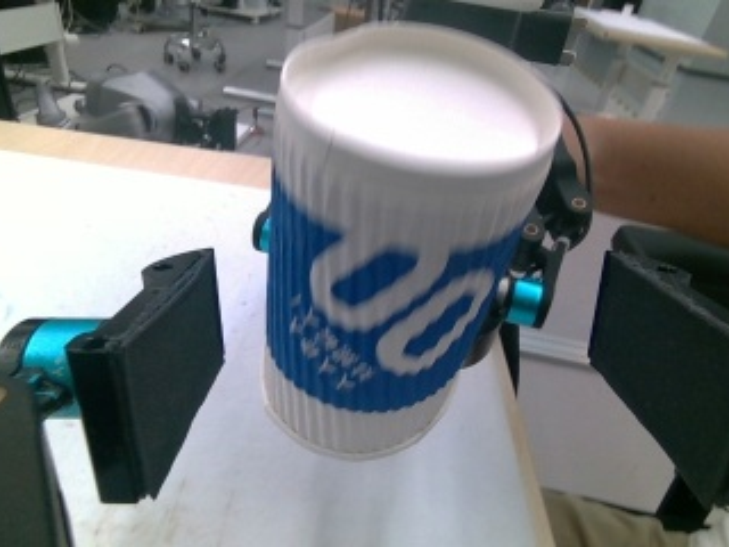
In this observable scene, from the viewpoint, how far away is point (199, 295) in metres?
0.09

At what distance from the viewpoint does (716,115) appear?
12.149 ft

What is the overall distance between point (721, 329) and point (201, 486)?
21.8 cm

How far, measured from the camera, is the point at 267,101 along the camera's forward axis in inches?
103.25

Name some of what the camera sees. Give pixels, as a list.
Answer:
- cup (392, 283)

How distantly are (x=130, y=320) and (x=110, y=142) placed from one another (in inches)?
21.61

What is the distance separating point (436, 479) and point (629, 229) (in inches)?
10.32

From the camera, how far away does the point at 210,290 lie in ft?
0.31

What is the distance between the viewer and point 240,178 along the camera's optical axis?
50.3 centimetres

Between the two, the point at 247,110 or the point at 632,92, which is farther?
the point at 632,92

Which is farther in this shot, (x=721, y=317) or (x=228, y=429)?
(x=228, y=429)

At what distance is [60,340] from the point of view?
7.4 cm

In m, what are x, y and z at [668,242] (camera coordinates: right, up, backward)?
(0.226, 0.023, -0.367)

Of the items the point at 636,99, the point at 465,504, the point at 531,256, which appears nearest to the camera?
the point at 531,256

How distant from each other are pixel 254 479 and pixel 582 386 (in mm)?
1172

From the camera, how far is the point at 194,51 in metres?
3.15

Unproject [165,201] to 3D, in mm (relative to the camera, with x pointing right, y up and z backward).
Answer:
(-175, 63, -431)

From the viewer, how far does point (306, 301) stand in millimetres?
118
